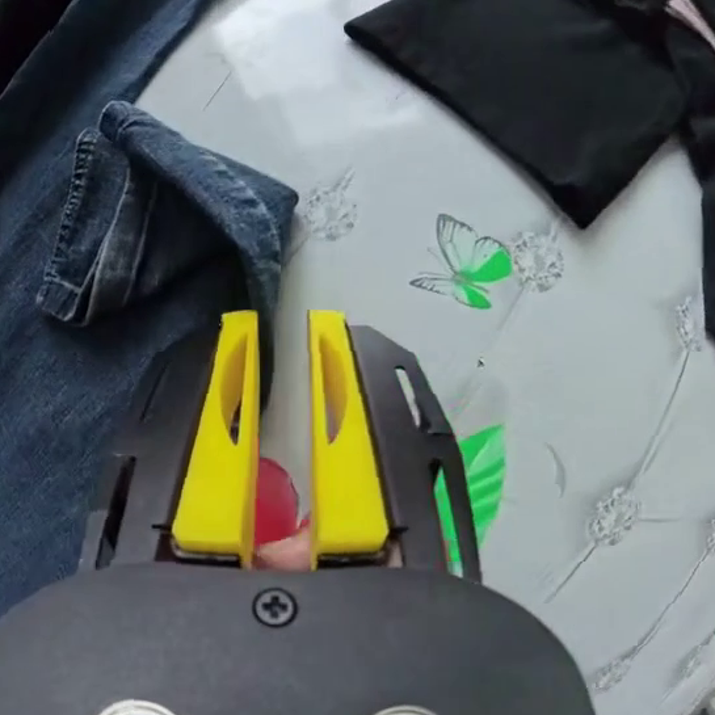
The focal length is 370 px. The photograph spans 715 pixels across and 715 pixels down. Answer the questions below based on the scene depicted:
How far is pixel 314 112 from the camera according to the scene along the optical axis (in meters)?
0.178

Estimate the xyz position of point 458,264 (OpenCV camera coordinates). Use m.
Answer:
(0.049, -0.043, 0.171)

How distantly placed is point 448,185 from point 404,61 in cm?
8.4

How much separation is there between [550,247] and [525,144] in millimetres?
55

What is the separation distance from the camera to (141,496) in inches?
2.37

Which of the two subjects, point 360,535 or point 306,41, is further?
point 306,41

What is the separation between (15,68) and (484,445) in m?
0.464

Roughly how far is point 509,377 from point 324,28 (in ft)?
0.777

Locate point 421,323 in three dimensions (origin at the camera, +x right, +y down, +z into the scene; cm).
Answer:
(3.0, -1.5, 16.9)

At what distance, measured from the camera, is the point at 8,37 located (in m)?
0.135

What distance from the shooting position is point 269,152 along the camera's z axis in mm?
176

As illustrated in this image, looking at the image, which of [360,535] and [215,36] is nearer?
[360,535]

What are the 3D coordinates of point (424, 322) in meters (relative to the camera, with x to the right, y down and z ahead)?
(0.031, -0.016, 0.169)

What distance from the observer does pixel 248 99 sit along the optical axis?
0.179 meters

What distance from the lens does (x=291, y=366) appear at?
0.170m

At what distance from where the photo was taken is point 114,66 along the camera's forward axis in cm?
17.6

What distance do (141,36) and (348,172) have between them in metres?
0.213

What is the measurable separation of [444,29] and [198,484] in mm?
266

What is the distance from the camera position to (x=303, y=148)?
17.6 cm

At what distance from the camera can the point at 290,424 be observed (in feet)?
0.548
